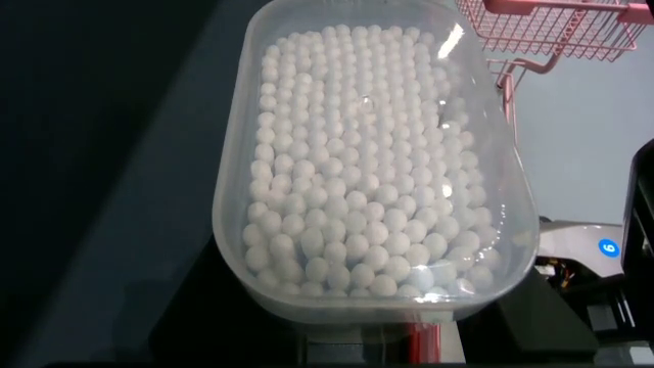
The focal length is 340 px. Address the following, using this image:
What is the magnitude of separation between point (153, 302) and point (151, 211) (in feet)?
0.145

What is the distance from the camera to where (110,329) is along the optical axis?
138 millimetres

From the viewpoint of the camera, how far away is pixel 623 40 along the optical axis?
25.06 inches

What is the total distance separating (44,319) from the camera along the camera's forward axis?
0.451 ft

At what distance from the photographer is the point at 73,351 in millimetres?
133

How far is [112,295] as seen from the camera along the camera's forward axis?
14.4 centimetres

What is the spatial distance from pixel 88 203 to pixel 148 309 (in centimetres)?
6.2

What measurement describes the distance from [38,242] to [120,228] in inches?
1.36

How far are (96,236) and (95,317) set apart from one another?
3.6cm

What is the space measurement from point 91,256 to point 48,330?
0.104 feet

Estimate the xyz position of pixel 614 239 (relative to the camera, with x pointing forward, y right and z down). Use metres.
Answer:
(0.861, 0.743, 0.127)

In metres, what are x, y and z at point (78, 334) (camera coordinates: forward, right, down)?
(0.136, -0.100, 0.059)

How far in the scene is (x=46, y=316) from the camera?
5.43 inches

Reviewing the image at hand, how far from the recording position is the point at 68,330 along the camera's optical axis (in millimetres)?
136

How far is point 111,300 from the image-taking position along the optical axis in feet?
0.469

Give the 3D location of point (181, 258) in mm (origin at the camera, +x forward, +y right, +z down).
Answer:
(155, -67, 31)

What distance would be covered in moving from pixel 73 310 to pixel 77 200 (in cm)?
5.3

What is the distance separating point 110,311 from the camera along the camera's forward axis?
14.1cm
